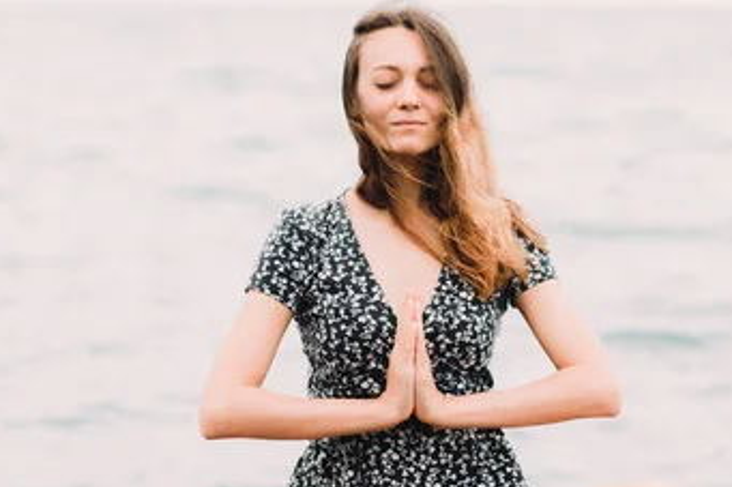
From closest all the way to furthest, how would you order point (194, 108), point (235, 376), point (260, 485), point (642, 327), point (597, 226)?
1. point (235, 376)
2. point (260, 485)
3. point (642, 327)
4. point (597, 226)
5. point (194, 108)

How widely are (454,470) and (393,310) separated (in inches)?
18.0

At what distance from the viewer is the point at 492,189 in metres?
5.13

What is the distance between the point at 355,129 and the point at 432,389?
794mm

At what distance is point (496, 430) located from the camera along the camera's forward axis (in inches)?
196

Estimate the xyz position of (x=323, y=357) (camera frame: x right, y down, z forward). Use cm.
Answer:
(-12, 31, 498)

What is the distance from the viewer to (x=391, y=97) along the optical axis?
16.5 feet

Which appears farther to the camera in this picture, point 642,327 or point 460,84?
point 642,327

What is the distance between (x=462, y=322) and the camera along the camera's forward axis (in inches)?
194

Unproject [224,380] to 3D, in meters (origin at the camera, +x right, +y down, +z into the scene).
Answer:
(-0.37, 0.36, 4.83)

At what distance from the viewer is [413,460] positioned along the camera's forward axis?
4.89 meters

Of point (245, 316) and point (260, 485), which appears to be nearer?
point (245, 316)

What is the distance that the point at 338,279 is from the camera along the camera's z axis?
496cm

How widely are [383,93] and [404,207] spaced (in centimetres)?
32

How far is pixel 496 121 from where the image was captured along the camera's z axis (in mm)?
38546

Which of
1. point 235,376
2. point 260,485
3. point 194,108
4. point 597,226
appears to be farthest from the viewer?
point 194,108

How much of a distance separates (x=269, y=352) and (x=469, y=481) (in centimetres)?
63

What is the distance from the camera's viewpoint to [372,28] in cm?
508

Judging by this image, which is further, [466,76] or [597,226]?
[597,226]

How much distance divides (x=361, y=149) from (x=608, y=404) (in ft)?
3.21

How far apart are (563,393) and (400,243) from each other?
2.00 feet

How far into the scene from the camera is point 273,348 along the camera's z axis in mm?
4938

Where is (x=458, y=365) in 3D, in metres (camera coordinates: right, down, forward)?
(0.25, 0.33, 4.97)
